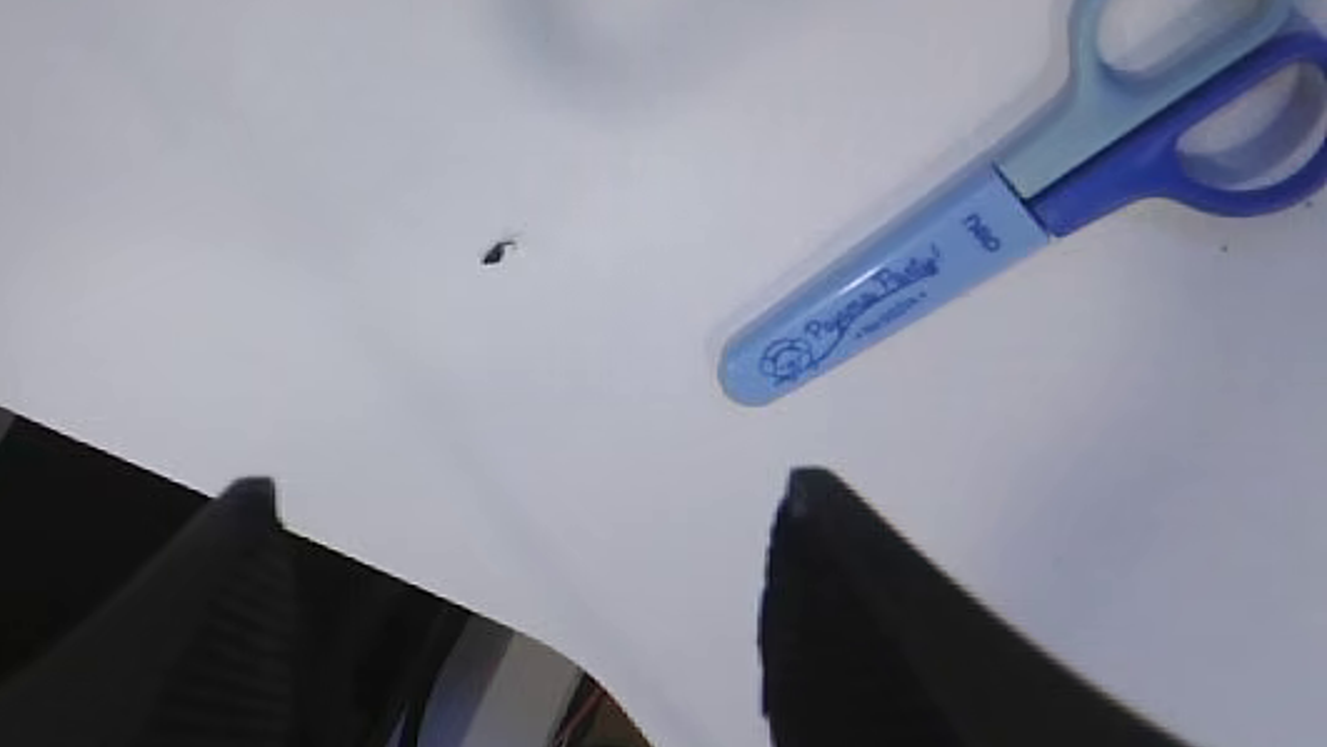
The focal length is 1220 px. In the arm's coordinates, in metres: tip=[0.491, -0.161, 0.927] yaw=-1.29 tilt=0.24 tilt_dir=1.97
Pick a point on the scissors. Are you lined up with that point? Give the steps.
Scissors: at (1103, 153)
Spot straight below the gripper: (670, 90)
Gap right in the picture ≈ 0.077 m
Gap up in the picture ≈ -0.003 m
Picture right, in the arm's axes = (cos(yaw), sin(yaw)) = (cos(-1.29), sin(-1.29)) = (0.277, -0.961)
Picture up, in the arm's axes = (-sin(yaw), cos(yaw)) = (0.961, 0.277)
Move = gap right × picture right + gap up × picture up = 0.077 × (0.277, -0.961) + (-0.003) × (0.961, 0.277) = (0.018, -0.075) m
New position = tip + move = (0.491, -0.161) + (0.018, -0.075) = (0.509, -0.236) m
Length of the move = √(0.018² + (-0.075)²) = 0.077 m
Lined up (within 0.02 m)? 0.077 ≥ 0.02, so no
